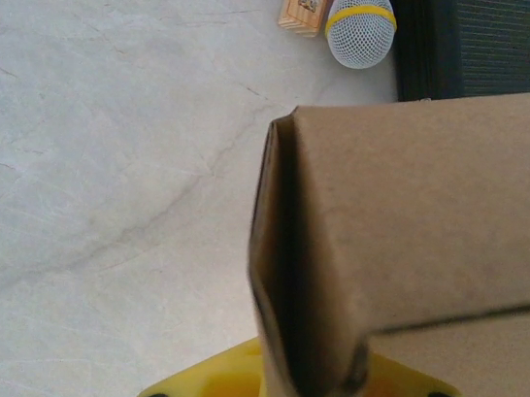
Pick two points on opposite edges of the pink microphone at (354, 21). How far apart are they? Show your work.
Physical span ≈ 4.8 cm
Edges: (327, 21), (395, 21)
Span in pixels = 395 − 327 = 68 px
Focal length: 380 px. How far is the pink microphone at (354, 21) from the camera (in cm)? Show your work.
Distance = focal length × physical span ÷ span in pixels = 380 × 4.8 ÷ 68 = 26.8 cm
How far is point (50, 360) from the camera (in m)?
0.23
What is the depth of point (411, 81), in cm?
30.5
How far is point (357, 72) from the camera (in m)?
0.32
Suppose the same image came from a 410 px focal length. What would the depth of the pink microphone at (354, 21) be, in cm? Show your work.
Distance = focal length × physical span ÷ span in pixels = 410 × 4.8 ÷ 68 = 28.9 cm
